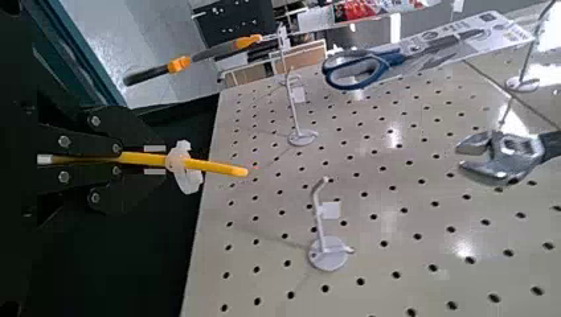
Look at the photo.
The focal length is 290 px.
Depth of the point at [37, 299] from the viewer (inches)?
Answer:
12.4 in
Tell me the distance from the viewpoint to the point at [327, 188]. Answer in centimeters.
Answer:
31.0 cm
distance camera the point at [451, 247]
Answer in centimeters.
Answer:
23.2 cm
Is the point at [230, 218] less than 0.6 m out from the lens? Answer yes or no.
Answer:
yes
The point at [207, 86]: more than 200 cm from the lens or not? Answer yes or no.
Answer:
yes
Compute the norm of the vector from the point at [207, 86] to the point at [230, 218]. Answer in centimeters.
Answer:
413.0 cm
